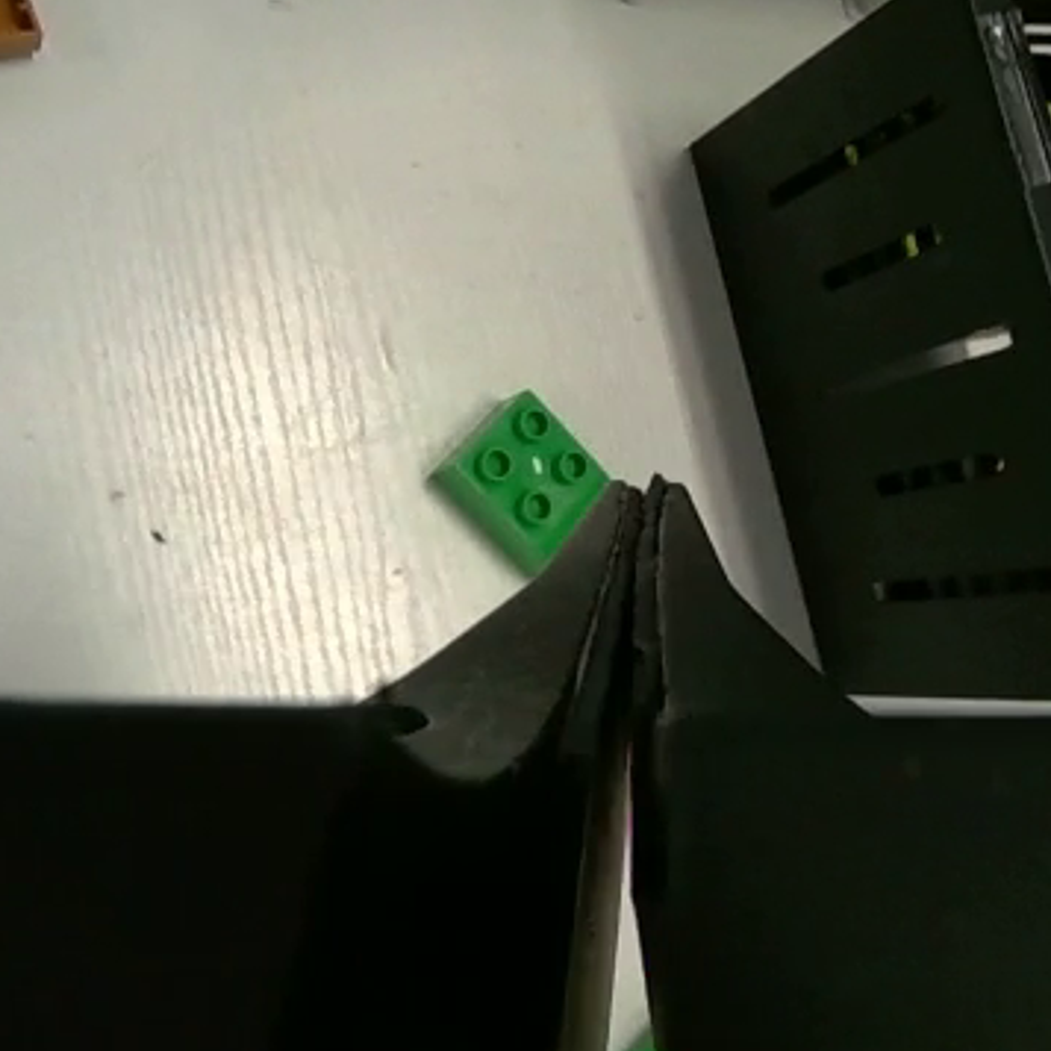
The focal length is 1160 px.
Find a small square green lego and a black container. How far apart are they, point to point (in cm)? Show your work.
Small square green lego: pixel (531, 469), depth ~ 31.7 cm
Black container: pixel (1046, 337), depth ~ 28.0 cm
Gap across the image ~ 13.5 cm
Depth gap = 31.7 - 28.0 = 3.7 cm
Straight-line distance = sqrt(gap across the image**2 + depth gap**2) = sqrt(13.5**2 + 3.7**2) = 14.0 cm
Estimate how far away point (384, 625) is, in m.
0.30
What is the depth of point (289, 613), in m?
0.29
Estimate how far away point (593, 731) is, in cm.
8.0
